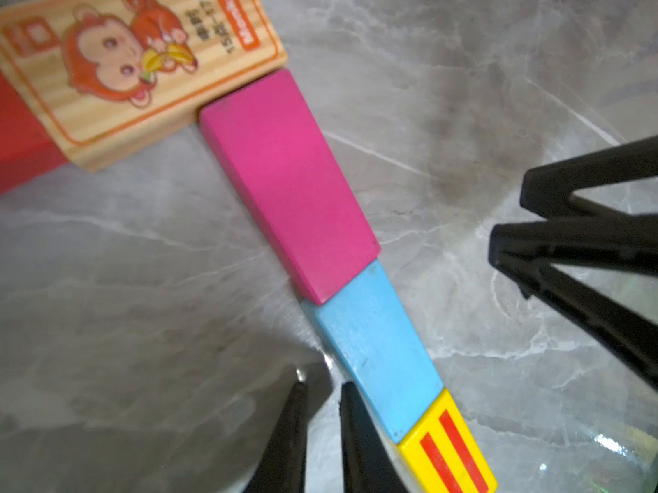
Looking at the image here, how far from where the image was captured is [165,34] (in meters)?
0.065

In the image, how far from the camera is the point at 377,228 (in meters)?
0.111

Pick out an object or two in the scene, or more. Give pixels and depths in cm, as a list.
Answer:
- blue block (374, 349): 9.5 cm
- yellow red-striped block (447, 448): 11.0 cm

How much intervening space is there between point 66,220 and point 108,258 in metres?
0.013

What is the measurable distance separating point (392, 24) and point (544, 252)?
0.097 meters

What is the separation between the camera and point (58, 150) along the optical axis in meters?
0.060

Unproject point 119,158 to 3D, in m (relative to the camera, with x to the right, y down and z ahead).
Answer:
(-0.056, -0.022, 0.072)

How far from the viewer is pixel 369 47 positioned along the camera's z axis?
0.350ft

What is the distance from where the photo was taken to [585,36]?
0.169 metres

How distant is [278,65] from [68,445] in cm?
11.2

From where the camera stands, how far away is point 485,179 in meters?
0.136

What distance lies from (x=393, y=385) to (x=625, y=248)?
0.073 meters

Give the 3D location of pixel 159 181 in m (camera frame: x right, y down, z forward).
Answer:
(-0.049, -0.018, 0.078)

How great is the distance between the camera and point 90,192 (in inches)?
2.80

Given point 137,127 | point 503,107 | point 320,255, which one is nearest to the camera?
point 137,127

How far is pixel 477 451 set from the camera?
11.7cm

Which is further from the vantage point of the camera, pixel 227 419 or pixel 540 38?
pixel 540 38
